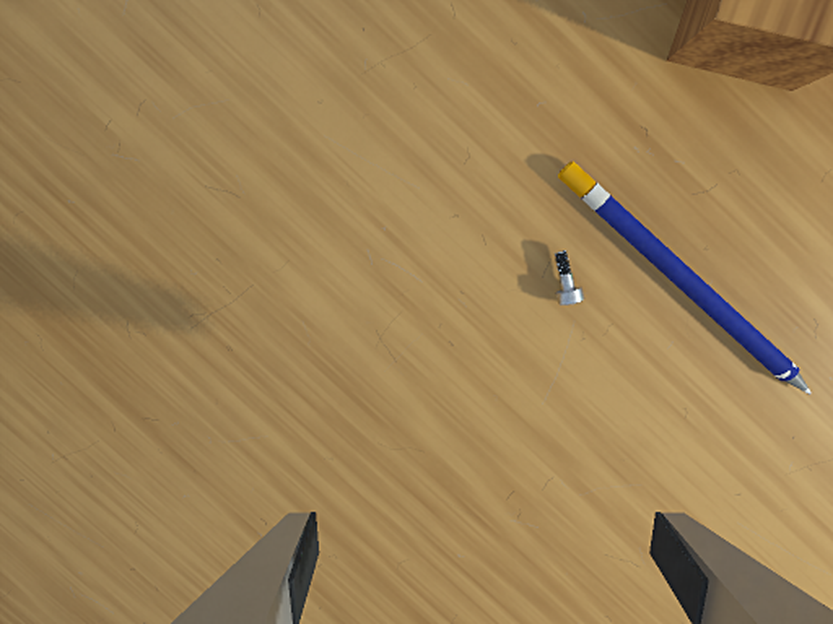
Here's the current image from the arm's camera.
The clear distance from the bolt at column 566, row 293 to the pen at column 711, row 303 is 0.8 inches.
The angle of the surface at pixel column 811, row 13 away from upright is 90°.
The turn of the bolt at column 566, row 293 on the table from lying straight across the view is 75°.
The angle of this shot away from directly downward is 12°.
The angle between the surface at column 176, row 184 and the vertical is 90°.
